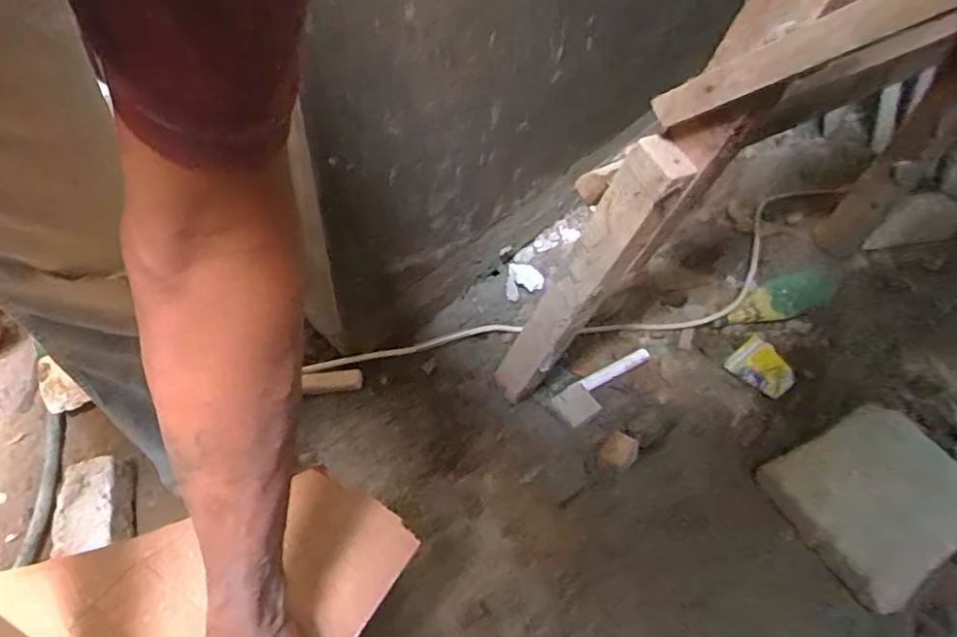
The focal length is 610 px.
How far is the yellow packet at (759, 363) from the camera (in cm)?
98.3
